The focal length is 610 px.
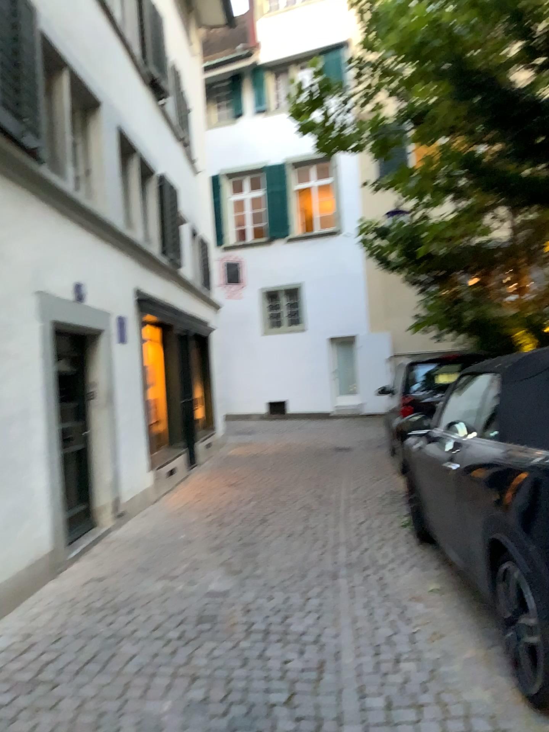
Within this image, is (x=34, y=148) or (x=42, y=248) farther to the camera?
(x=42, y=248)

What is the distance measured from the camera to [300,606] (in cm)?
367

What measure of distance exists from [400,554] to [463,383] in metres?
1.55

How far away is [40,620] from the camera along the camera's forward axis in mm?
3574

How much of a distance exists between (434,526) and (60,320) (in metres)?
3.24

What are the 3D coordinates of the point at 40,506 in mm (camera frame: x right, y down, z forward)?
(-1633, 1037, 4262)

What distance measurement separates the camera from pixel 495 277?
3805 millimetres

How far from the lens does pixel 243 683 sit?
2.76 metres

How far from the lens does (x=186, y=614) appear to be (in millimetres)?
3564

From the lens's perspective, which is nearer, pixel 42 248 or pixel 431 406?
pixel 431 406

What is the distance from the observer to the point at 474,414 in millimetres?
3232

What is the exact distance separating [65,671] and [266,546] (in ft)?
7.45

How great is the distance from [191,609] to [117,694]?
1.02 metres

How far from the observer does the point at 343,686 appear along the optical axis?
8.82ft

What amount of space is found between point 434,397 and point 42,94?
362 cm

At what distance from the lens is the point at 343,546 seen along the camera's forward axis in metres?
4.81

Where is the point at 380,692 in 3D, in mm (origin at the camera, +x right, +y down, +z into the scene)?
(460, 1435, 2615)

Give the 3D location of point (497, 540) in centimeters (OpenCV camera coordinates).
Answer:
(95, 77, 257)

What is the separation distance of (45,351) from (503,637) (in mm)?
3513

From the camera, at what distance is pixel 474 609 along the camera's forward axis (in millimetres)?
3369
